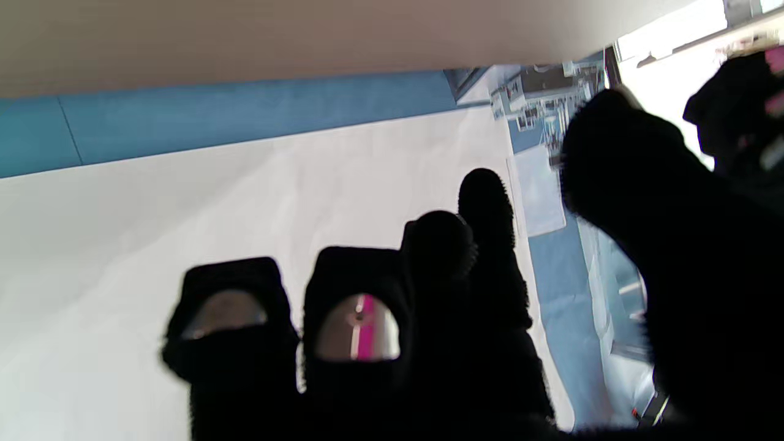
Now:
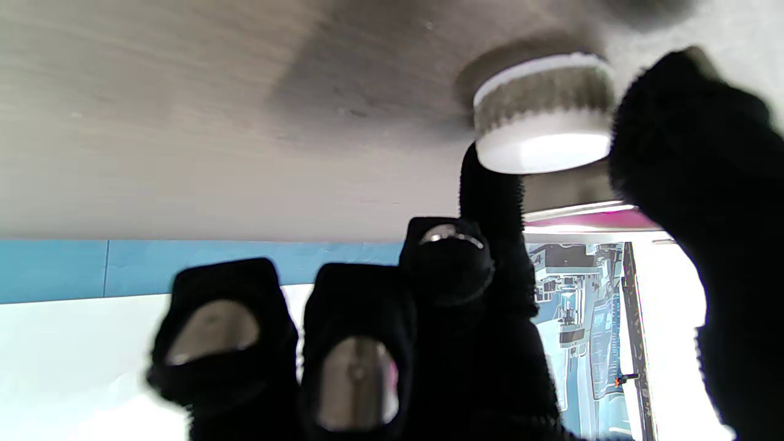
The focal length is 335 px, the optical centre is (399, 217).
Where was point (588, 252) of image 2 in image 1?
[566, 72]
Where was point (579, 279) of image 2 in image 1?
[560, 102]
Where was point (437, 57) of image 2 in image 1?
out of view
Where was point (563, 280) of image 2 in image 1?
[545, 106]
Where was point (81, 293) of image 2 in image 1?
[58, 164]
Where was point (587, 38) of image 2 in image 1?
out of view
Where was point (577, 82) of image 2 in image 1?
out of view
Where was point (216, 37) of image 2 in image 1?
out of view
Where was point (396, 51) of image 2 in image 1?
out of view
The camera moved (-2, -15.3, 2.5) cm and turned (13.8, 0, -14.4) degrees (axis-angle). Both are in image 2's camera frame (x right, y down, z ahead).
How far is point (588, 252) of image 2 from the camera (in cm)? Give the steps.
In image 1: (566, 72)
Lens distortion: small
Corrected for the turn = (566, 72) rotated by (-13.8, 0, 14.4) degrees = (576, 202)
Shift in y = 202 - 252 = -50 px
Pixels from centre = 202 - 217 = -15 px
Depth = (focal length * move down - pixels from centre * move ahead) / shift = (335 * (-15.3) - (-15) * 2.5) / (-50) = (-5125.5 - (-37.5)) / (-50) = -5088 / (-50) = 101.8 cm
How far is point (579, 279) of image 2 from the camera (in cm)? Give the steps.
In image 1: (560, 102)
Lens distortion: small
Corrected for the turn = (560, 102) rotated by (-13.8, 0, 14.4) degrees = (567, 227)
Shift in y = 227 - 279 = -52 px
Pixels from centre = 227 - 217 = 10 px
Depth = (focal length * move down - pixels from centre * move ahead) / shift = (335 * (-15.3) - 10 * 2.5) / (-52) = (-5125.5 - 25) / (-52) = -5150.5 / (-52) = 99.0 cm
